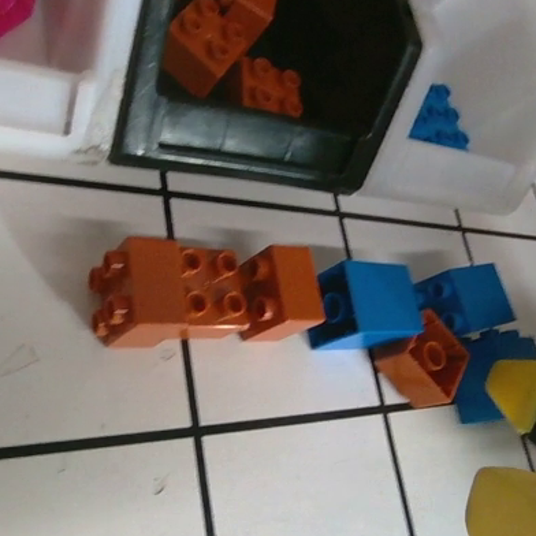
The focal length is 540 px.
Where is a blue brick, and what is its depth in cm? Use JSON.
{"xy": [465, 294], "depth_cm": 25.7}
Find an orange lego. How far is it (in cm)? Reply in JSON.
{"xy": [423, 365], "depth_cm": 24.4}
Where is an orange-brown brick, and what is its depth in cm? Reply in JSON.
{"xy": [265, 88], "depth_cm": 25.0}
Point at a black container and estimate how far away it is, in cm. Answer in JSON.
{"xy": [345, 30], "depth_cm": 24.3}
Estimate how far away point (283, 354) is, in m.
0.235
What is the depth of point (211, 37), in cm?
24.3
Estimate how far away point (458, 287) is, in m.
0.256
